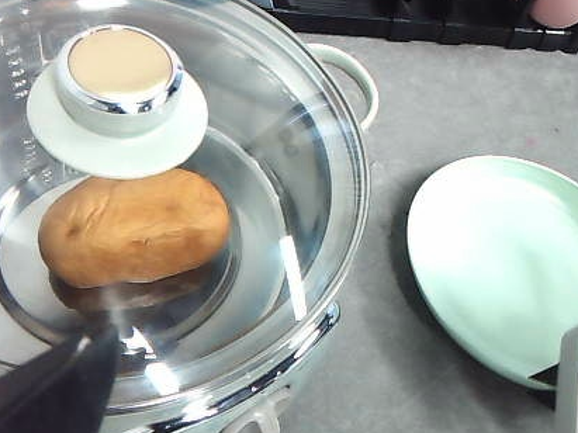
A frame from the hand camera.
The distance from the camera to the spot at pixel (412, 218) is 47.1 cm.
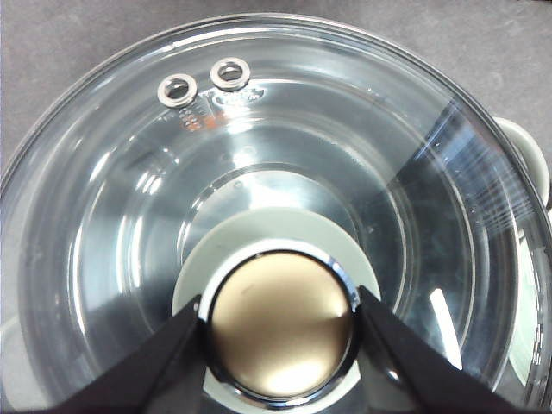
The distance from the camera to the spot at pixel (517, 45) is 34.0 cm.
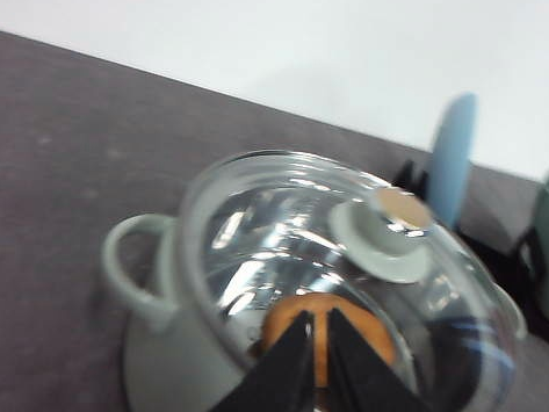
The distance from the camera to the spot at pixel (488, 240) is 74.9 cm.
